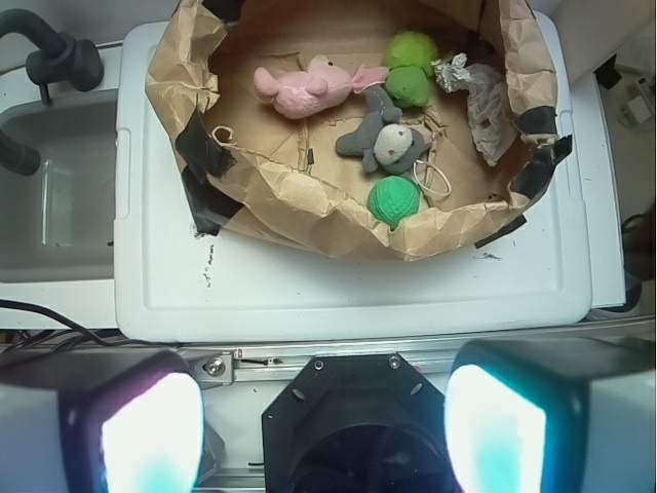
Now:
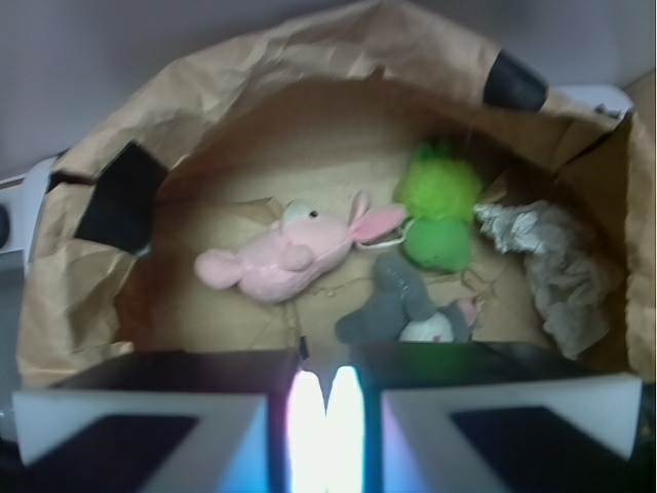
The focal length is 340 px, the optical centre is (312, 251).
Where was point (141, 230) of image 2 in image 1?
[233, 15]
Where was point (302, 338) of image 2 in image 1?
[310, 149]
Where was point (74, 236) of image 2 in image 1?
[201, 4]
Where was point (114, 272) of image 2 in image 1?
[215, 35]
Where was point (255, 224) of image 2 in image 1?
[286, 73]
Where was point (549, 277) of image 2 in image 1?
[480, 111]
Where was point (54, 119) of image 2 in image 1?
out of view
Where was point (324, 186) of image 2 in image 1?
[336, 53]
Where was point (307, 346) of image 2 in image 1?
[313, 155]
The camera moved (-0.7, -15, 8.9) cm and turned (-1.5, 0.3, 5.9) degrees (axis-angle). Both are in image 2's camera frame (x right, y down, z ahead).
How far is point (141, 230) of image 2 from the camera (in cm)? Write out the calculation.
Same point in image 1: (233, 15)
Lens distortion: too large to triangulate
Estimated depth ≈ 12.5 cm
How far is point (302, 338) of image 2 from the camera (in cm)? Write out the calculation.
Same point in image 1: (310, 149)
Lens distortion: small
With the camera's turn undone = (310, 149) rotated by (1.5, -0.3, -5.9) degrees = (297, 140)
Parallax in y = 140 - 338 = -198 px
Pixels from centre = 140 - 251 = -111 px
Depth = (focal length * move down - pixels from centre * move ahead) / parallax = (340 * (-15) - (-111) * 8.9) / (-198) = (-5100 - (-987.9)) / (-198) = -4112.1 / (-198) = 20.8 cm
